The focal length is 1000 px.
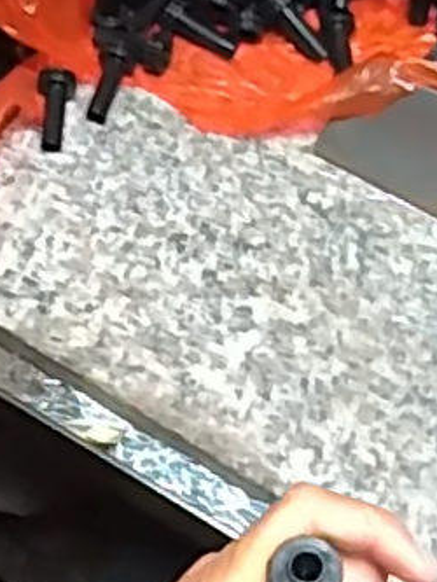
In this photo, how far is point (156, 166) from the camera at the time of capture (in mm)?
452

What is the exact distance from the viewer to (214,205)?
44.4cm

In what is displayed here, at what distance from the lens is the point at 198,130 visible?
0.463 m

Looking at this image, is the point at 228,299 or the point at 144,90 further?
the point at 144,90

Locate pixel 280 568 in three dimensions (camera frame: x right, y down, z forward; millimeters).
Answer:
(16, 72, 263)

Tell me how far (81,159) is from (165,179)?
0.129 ft

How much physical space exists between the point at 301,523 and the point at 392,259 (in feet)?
0.627

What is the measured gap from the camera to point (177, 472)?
40.7 centimetres

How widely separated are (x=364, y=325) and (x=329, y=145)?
0.292ft

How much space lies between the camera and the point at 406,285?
0.430 meters

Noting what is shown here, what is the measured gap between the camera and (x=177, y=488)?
1.328ft

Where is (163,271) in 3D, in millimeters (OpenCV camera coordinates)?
(-23, -8, 428)

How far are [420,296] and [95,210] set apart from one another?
0.480ft

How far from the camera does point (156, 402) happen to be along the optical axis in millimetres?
401

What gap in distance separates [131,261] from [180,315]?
0.033 metres

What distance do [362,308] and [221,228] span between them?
0.071 metres

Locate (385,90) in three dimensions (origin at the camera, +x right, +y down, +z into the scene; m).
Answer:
(0.073, -0.088, 0.436)

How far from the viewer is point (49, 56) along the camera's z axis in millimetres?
455

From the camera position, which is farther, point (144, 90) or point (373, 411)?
point (144, 90)

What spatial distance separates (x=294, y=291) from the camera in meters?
0.426
